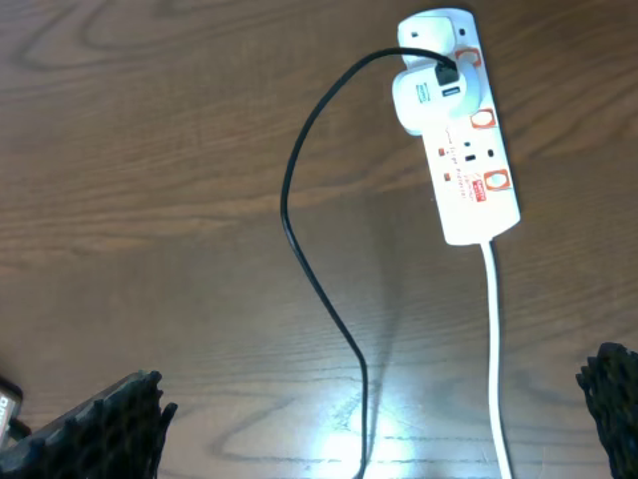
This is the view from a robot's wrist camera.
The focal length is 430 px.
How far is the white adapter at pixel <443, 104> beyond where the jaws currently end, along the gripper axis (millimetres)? The axial distance from the jaws to the white adapter at pixel <443, 104> is 283 mm.
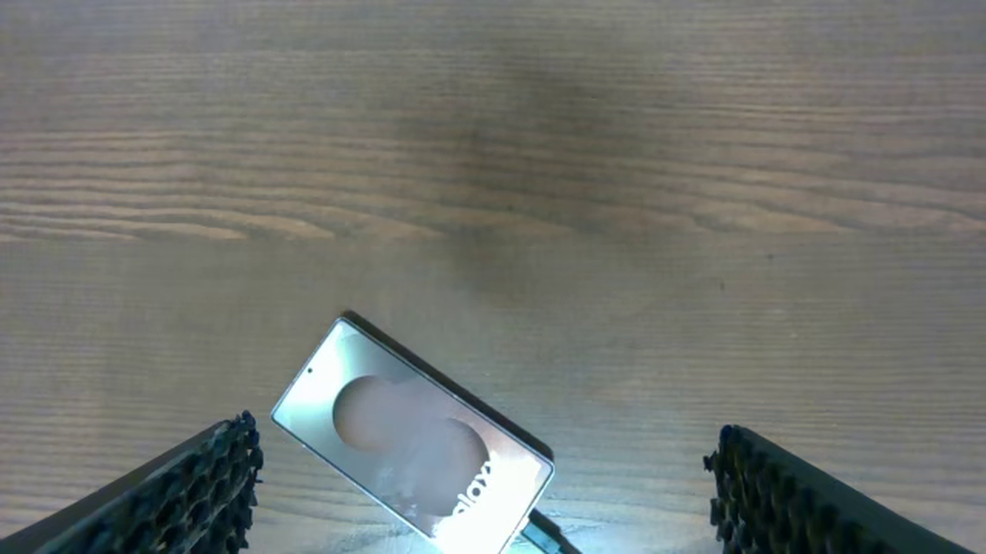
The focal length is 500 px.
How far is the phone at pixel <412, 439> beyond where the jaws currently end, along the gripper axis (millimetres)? The axial distance from the jaws to the phone at pixel <412, 439> is 156 mm.
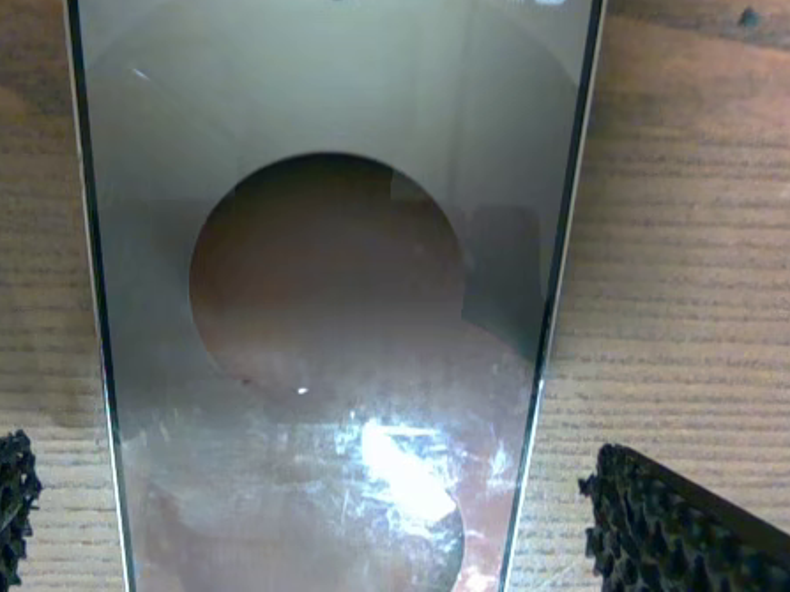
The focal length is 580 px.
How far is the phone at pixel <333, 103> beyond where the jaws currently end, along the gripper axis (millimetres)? The axial distance from the jaws to the phone at pixel <333, 103> is 18 mm.
